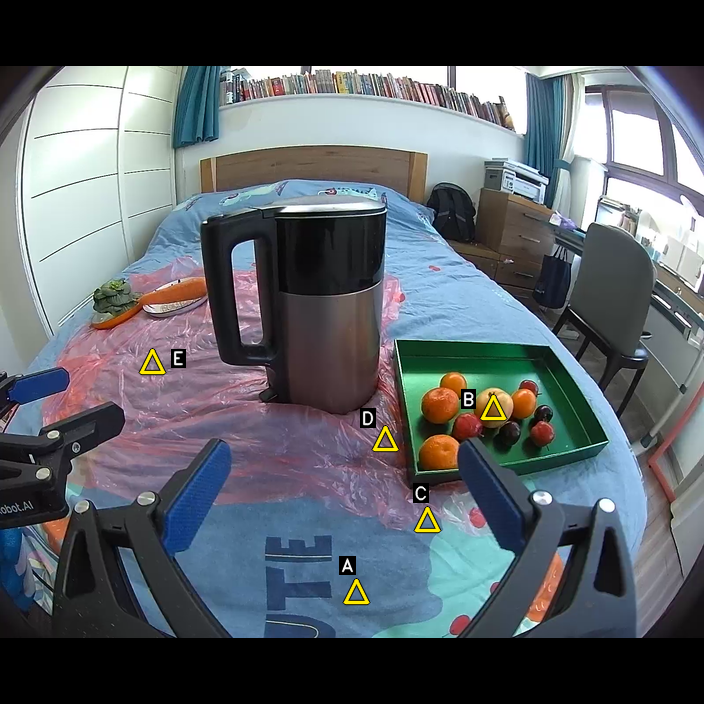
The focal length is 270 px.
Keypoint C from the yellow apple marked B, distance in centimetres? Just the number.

15.5

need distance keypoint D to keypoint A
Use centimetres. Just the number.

16.7

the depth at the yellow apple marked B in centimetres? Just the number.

28.5

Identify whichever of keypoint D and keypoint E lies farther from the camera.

keypoint E

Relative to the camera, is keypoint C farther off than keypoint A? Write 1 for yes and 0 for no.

1

